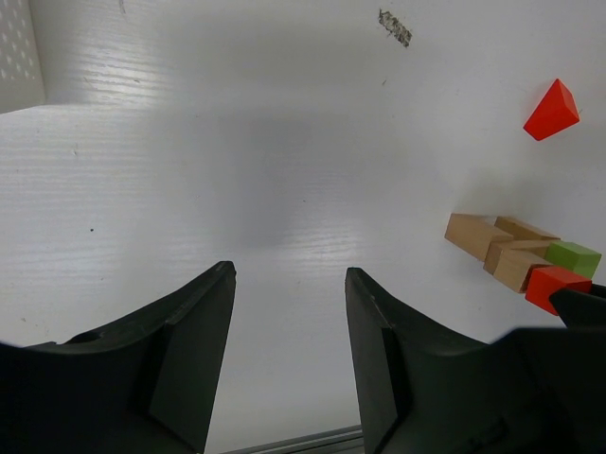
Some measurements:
Question: Which side border of the image, right or left, has more space between it and the tan cube located at (516, 265)?
(A) left
(B) right
Answer: A

Question: Turning the picture 90 degrees anticlockwise into portrait, which half would hold the tan cube located at (516, 265), the bottom or top?
(A) top
(B) bottom
Answer: A

Question: If the gripper must move away from the lime green block located at (569, 255), should it shift left or right in this view?
(A) right
(B) left
Answer: B

